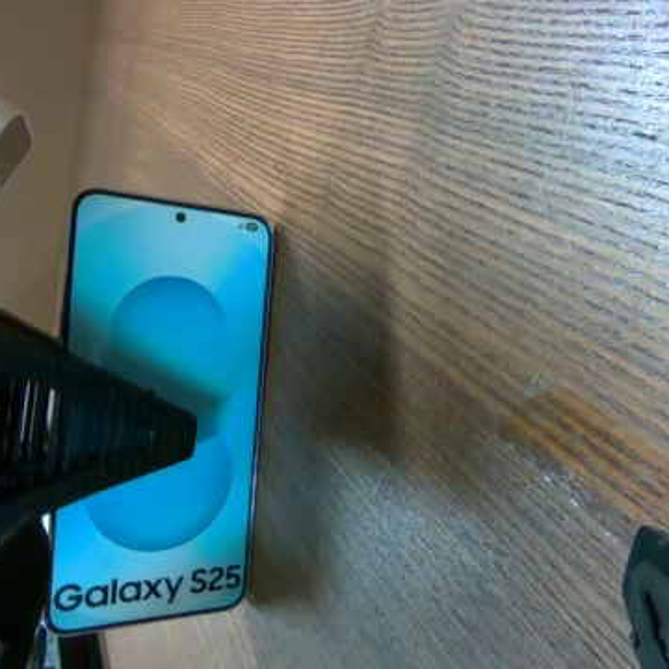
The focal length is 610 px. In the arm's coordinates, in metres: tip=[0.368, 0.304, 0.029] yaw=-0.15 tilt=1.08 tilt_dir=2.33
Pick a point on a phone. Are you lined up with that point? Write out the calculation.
Phone: pixel (170, 259)
Where the gripper would land if it went straight down: (521, 528)
Offset right in the image ~ -0.112 m
Offset up in the image ~ 0.073 m
Image right, in the arm's axes = (cos(yaw), sin(yaw)) = (cos(-0.15), sin(-0.15)) = (0.989, -0.149)
Image up, in the arm's axes = (-sin(yaw), cos(yaw)) = (0.149, 0.989)
Move = offset right * image right + offset up * image up = -0.112 * (0.989, -0.149) + 0.073 * (0.149, 0.989) = (-0.100, 0.089) m
New position = tip + move = (0.368, 0.304) + (-0.100, 0.089) = (0.268, 0.393) m
Distance to move = sqrt((-0.100)**2 + 0.089**2) = 0.134 m
Lined up (within 0.02 m)? 0.134 >= 0.02, so no
